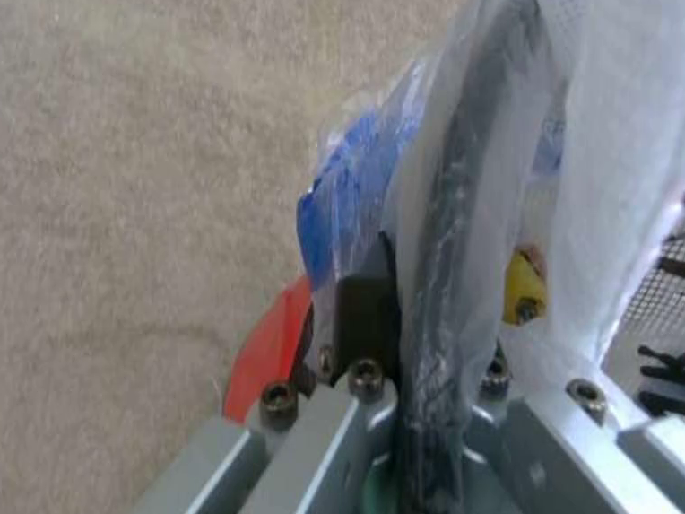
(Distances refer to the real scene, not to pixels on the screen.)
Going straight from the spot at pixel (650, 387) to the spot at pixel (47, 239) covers 408 millimeters.
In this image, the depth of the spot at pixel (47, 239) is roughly 341 millimeters.
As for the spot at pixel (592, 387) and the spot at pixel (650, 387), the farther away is the spot at pixel (650, 387).
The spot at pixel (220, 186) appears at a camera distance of 418 millimeters.
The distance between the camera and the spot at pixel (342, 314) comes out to 103 millimeters.
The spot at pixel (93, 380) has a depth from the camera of 330 millimeters.
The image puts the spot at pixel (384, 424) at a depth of 89 millimeters.
